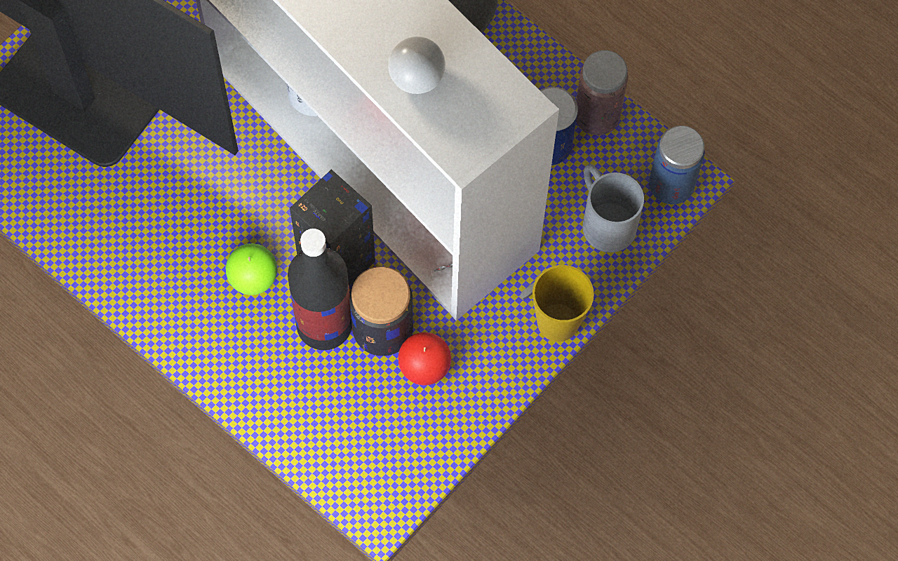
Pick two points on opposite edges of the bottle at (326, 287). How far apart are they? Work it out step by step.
Actual span: about 7.3 cm
Edge pixels: (290, 293), (348, 285)
Apparent span = sqrt((348 - 290)^2 + (293 - 285)^2) = 59 px
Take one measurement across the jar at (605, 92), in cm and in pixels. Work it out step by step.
Actual span: about 6.2 cm
Edge pixels: (578, 88), (624, 96)
Apparent span = sqrt((624 - 578)^2 + (96 - 88)^2) = 47 px
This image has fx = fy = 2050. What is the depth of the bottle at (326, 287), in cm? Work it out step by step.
Distance = focal length * actual span / apparent span = 2050 * 7.3 / 59 = 253.6 cm
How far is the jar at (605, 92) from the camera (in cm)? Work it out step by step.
Distance = focal length * actual span / apparent span = 2050 * 6.2 / 47 = 270.4 cm
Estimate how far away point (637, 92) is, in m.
3.74
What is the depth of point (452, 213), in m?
2.59
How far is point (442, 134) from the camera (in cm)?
239.2
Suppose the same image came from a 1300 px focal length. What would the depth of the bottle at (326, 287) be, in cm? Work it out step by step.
Distance = focal length * actual span / apparent span = 1300 * 7.3 / 59 = 160.8 cm
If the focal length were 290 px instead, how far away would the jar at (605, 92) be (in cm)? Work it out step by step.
Distance = focal length * actual span / apparent span = 290 * 6.2 / 47 = 38.3 cm
